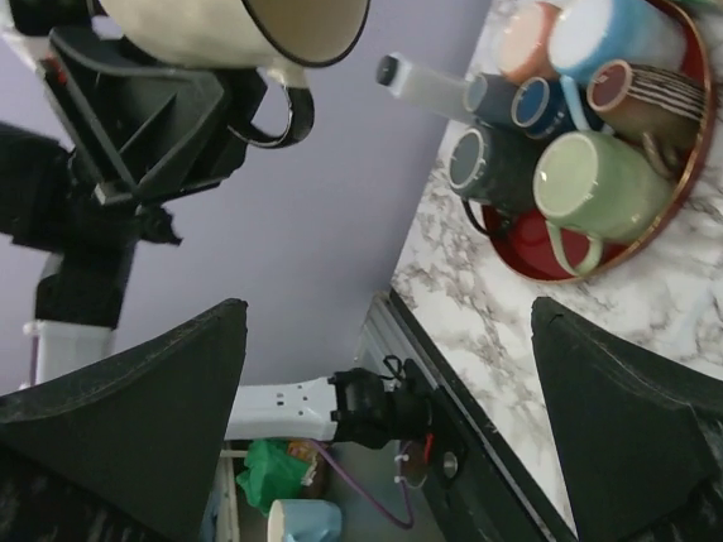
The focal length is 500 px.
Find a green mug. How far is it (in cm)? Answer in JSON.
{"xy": [599, 191], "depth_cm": 38.7}
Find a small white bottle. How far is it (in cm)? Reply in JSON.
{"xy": [434, 90], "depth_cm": 60.6}
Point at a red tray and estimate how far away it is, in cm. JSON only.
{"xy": [526, 252], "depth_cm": 57.5}
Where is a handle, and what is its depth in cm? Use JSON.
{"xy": [594, 257], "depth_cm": 46.4}
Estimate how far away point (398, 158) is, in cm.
83.8
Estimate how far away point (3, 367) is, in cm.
72.9
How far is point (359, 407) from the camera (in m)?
0.604
